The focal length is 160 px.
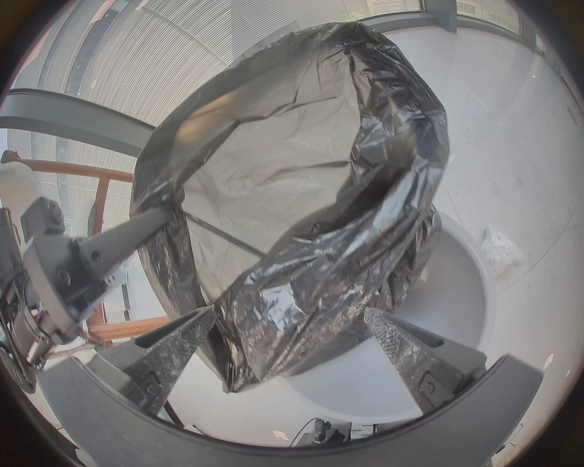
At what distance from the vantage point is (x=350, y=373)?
0.167m
